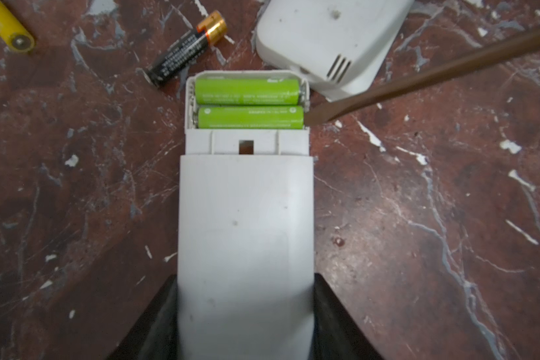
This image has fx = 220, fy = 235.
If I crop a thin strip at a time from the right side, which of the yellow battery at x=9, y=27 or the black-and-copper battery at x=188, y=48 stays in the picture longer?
the yellow battery
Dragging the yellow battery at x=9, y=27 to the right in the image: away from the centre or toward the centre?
toward the centre
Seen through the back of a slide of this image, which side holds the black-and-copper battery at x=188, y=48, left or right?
right
